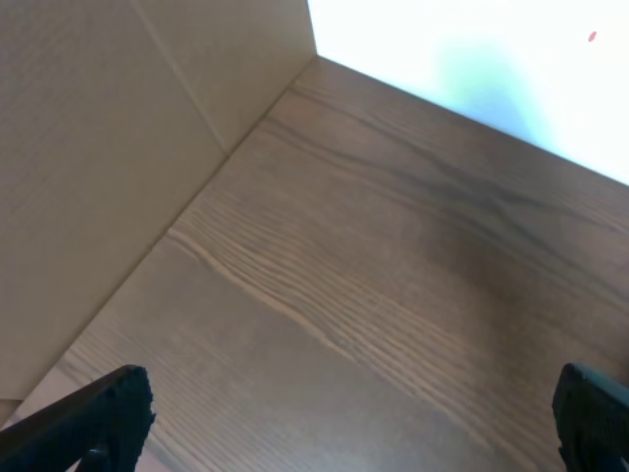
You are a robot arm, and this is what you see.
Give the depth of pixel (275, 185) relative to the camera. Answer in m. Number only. 0.568
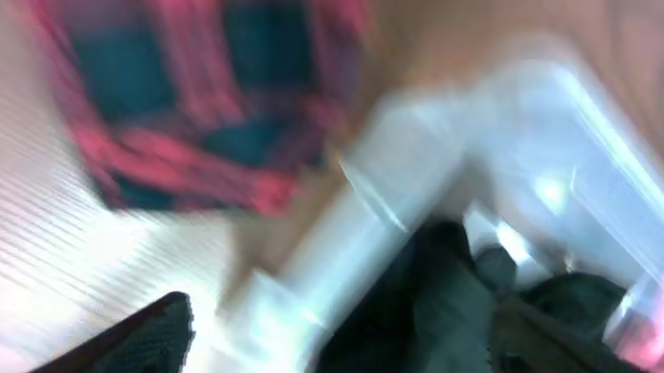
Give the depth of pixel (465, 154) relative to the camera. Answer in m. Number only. 0.287
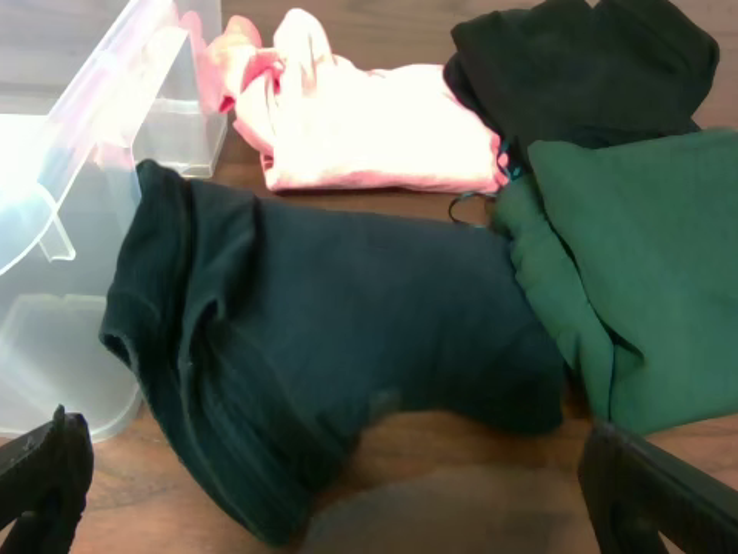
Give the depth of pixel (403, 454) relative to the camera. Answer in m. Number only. 0.212
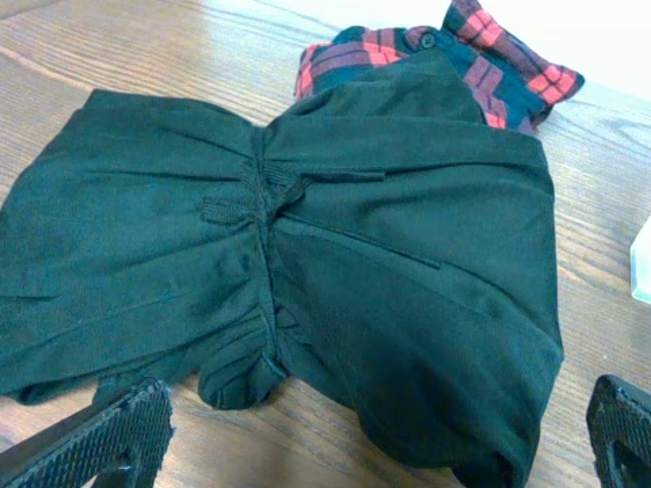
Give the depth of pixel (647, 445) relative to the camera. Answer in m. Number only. 0.072
